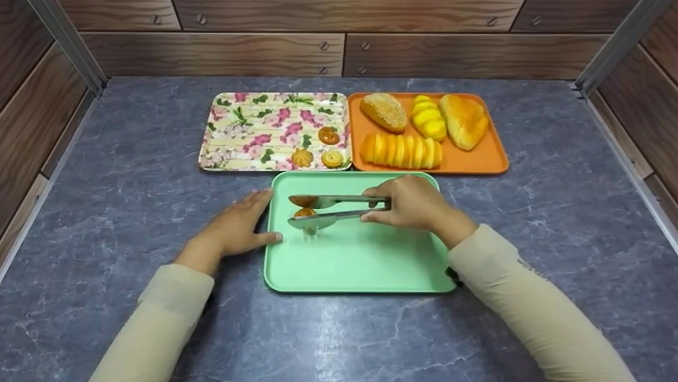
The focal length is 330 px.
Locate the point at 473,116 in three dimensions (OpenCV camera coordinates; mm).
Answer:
(270, -151, 678)

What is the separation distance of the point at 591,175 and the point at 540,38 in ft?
1.04

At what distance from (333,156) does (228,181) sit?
208 mm

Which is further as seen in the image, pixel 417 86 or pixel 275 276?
pixel 417 86

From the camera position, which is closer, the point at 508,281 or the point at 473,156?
the point at 508,281

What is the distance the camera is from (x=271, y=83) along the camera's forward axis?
75.4 cm

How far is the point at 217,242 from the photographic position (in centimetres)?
45.4

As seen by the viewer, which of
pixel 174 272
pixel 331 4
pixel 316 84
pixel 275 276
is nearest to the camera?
pixel 174 272

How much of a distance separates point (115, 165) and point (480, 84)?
819 mm

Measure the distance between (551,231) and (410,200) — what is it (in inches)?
12.01

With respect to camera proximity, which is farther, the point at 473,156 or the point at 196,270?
the point at 473,156

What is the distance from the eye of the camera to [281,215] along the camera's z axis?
0.57 metres

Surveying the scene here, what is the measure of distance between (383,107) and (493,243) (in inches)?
13.67

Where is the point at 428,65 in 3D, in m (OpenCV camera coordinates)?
(0.212, -0.299, 0.783)

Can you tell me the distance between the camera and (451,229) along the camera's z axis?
1.462ft

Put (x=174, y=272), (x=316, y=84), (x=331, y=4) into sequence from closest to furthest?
(x=174, y=272) → (x=331, y=4) → (x=316, y=84)

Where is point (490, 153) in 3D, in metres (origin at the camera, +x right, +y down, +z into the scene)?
(0.298, -0.075, 0.672)

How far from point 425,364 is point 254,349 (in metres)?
0.24

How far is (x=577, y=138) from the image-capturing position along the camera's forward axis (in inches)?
28.55

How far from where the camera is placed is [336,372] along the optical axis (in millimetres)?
462

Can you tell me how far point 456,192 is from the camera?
0.63m

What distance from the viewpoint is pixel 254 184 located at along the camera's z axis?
610 millimetres

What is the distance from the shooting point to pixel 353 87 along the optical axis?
29.85 inches
